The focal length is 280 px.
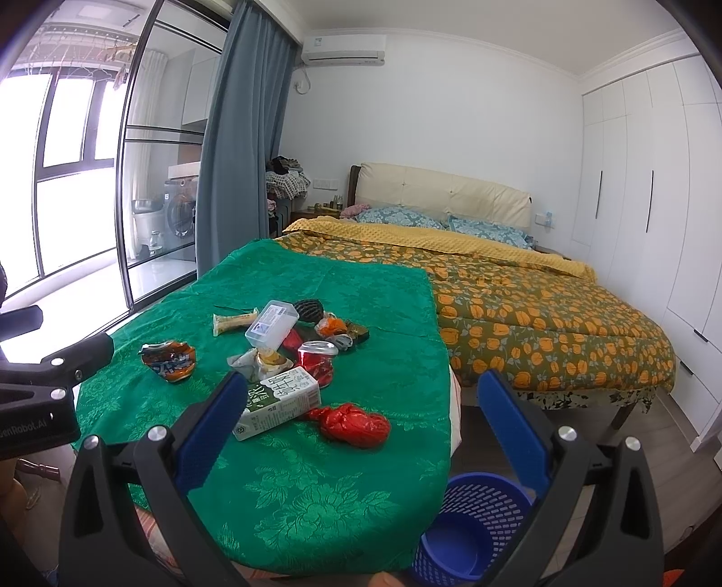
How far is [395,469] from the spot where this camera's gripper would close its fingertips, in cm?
21.1

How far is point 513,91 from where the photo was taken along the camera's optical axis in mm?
1856

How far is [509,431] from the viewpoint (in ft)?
0.263

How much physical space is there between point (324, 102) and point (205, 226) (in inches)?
68.41

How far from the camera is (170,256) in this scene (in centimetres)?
192.0

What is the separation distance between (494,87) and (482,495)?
10.002 feet

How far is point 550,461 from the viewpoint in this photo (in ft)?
0.185

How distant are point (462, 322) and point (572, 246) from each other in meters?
2.608

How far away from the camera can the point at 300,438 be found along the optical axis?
0.970ft

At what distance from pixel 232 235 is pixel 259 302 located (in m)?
1.520

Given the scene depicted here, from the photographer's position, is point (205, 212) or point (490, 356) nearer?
point (490, 356)

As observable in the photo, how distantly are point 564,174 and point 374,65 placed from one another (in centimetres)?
220.6

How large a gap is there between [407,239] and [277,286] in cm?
81.5

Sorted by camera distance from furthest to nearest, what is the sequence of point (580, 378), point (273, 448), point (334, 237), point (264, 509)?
1. point (334, 237)
2. point (580, 378)
3. point (273, 448)
4. point (264, 509)

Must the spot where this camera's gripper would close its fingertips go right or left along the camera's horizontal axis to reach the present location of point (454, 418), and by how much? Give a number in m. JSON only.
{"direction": "right", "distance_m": 0.130}

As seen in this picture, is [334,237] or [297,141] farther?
[297,141]

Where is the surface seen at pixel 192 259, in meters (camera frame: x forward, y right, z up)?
(2.078, -1.467, 0.336)

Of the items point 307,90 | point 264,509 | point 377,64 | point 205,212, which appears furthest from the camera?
point 307,90

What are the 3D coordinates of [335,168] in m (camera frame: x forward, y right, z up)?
(2.547, -0.262, 1.286)

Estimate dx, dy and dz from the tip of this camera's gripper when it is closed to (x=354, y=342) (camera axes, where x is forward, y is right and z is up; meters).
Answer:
(0.376, -0.014, -0.045)

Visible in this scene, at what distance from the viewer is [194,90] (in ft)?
6.422

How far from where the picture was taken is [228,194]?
5.716 ft

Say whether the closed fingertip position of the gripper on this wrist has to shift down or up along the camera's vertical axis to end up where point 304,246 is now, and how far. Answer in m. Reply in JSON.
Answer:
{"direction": "up", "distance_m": 0.252}

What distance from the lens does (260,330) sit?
45.1cm

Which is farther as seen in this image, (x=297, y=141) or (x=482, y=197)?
(x=297, y=141)

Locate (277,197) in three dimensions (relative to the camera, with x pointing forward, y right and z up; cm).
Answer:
(235.9, -77.3, 91.9)

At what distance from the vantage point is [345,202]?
8.612 ft
